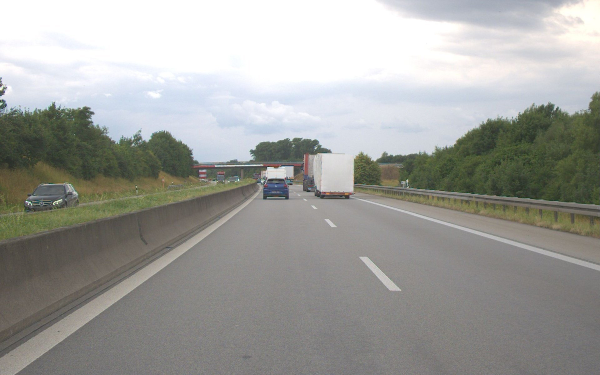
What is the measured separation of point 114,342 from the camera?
31.6 ft

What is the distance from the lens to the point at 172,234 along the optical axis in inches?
896

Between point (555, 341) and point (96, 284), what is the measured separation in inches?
247

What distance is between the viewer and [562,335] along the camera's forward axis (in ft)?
33.3

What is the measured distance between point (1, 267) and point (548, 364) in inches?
199

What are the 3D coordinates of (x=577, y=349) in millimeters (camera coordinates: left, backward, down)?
(-2438, -9347, 1439)

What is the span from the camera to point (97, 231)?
1506cm

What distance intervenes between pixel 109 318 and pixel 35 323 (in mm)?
915

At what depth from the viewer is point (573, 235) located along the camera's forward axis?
26980 mm

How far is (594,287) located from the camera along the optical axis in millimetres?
14607

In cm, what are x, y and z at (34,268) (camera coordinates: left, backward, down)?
(280, -1136, 89)

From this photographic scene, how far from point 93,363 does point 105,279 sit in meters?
5.87

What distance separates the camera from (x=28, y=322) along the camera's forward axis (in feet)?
33.6

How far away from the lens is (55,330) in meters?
10.3

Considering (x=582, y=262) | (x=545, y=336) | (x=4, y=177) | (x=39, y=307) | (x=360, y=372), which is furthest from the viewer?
(x=4, y=177)

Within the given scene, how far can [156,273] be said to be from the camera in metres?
16.4

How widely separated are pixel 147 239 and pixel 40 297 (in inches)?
326

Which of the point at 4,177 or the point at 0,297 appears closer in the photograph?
the point at 0,297

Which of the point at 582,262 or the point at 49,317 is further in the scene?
the point at 582,262

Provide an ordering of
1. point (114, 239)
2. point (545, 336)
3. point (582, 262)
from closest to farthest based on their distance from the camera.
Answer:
1. point (545, 336)
2. point (114, 239)
3. point (582, 262)

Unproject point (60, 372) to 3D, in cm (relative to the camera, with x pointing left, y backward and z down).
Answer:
(182, -819, 143)

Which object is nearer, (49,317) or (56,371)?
(56,371)

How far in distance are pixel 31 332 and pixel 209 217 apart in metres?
22.2
